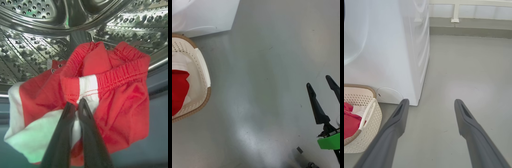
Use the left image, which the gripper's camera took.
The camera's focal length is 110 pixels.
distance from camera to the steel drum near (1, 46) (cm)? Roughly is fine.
24 cm
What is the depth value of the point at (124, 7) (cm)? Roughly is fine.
28 cm
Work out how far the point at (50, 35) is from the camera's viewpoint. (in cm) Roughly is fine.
32 cm
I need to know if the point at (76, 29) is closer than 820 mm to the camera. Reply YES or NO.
YES
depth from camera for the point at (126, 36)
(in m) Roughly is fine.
0.26 m
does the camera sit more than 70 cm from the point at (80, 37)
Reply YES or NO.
NO
